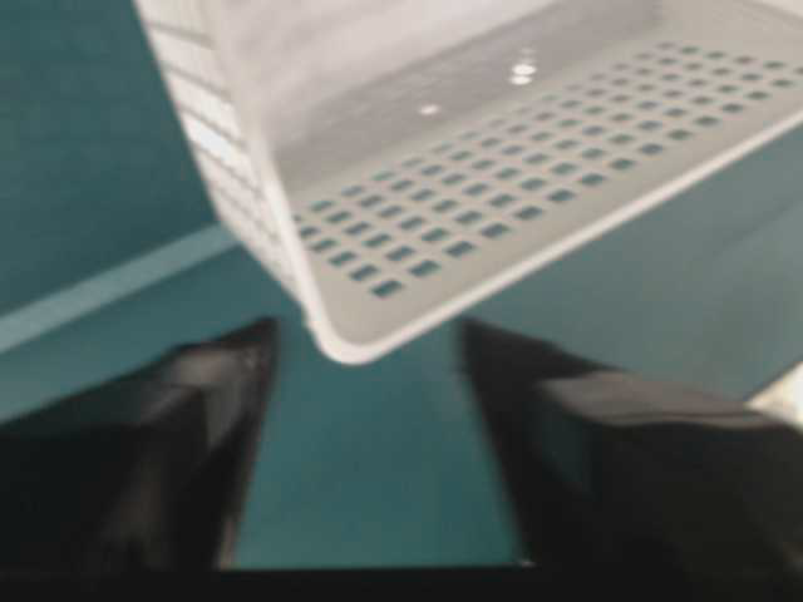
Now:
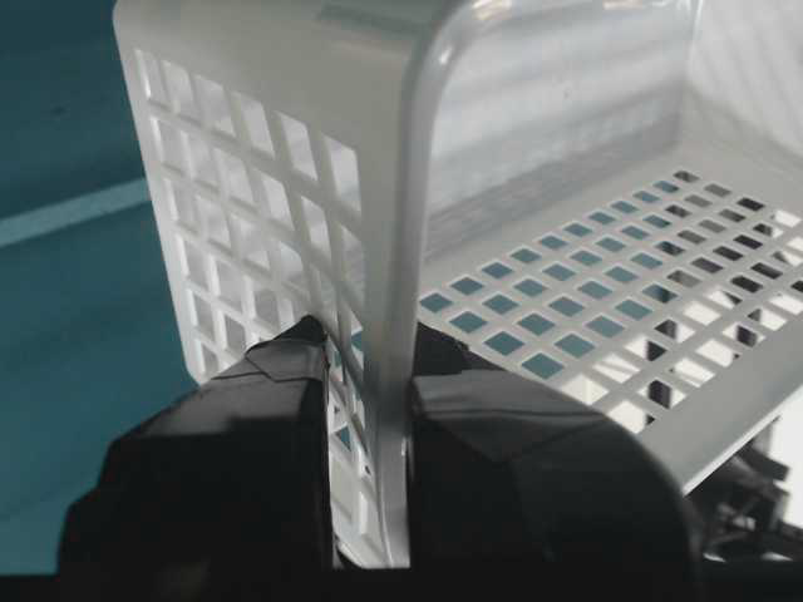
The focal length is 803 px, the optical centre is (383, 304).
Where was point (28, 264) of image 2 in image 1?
hidden
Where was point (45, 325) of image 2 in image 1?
hidden
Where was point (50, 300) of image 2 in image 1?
hidden
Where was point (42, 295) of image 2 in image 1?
hidden
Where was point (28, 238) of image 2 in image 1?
hidden
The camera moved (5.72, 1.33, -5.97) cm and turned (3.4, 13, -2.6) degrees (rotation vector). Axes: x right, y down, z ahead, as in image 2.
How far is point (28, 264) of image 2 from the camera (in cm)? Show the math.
Match in image 1: hidden, so can't triangulate
Depth ≈ 40.6 cm
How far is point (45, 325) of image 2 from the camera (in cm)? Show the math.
Match in image 1: hidden, so can't triangulate
Depth ≈ 42.2 cm
